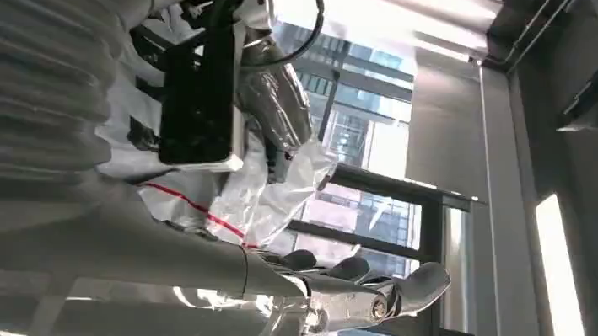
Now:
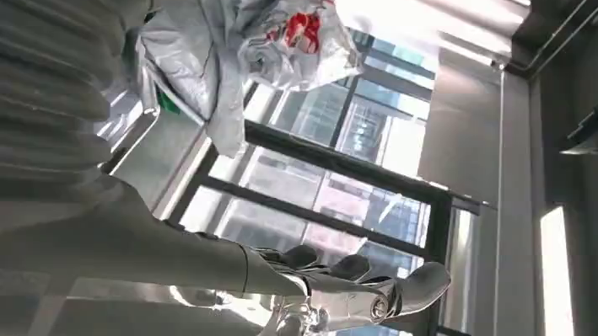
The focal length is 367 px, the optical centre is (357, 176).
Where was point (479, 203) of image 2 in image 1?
[469, 199]
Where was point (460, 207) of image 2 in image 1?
[451, 205]
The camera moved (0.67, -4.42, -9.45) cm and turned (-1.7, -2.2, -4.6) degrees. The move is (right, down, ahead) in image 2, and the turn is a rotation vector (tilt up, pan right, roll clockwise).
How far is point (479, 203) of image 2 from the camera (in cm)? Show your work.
Match in image 1: (469, 199)
Lens distortion: small
Without the rotation = (469, 199) rotated by (1.7, 2.2, 4.6) degrees = (483, 198)
Parallax in y = 198 − 203 = -5 px, too small to triangulate
Estimated depth ≈ 351.2 cm
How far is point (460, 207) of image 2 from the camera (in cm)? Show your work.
Match in image 1: (451, 205)
Lens distortion: small
Without the rotation = (451, 205) rotated by (1.7, 2.2, 4.6) degrees = (464, 202)
Parallax in y = 202 − 207 = -5 px, too small to triangulate
Estimated depth ≈ 352.0 cm
